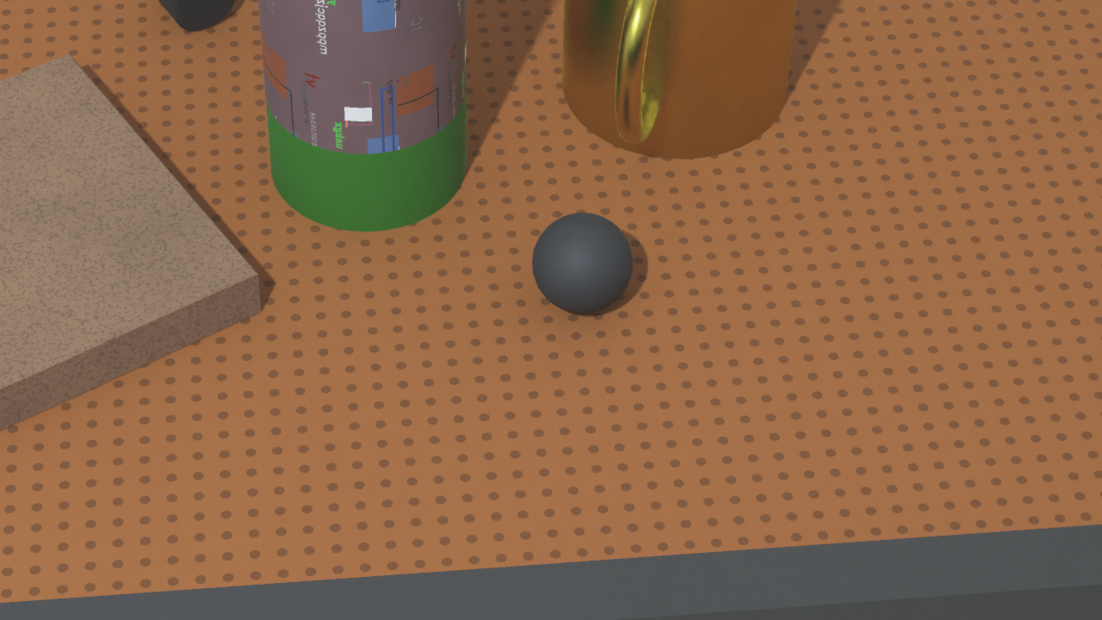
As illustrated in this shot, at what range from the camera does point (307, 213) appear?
1.060m

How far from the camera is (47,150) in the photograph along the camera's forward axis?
105.4 cm

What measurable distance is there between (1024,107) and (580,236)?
8.50 inches

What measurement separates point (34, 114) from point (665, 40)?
0.244m

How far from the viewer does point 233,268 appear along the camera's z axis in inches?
39.85

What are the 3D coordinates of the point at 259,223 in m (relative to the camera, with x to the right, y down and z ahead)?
(-0.111, -0.033, 1.059)

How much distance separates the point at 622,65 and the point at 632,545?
0.592 feet

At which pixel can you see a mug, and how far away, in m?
(677, 71), 1.057 m

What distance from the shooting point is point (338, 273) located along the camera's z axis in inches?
41.00

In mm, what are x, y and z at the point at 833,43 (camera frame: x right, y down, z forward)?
(115, -109, 1139)

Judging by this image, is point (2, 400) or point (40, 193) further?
point (40, 193)

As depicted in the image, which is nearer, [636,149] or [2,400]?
[2,400]

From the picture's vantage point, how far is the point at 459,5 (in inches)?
39.80

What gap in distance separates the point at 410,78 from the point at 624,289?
0.109 m

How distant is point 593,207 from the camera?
1068 millimetres

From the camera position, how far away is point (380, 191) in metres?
1.043

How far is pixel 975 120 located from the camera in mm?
1107

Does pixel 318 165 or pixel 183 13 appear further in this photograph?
pixel 183 13
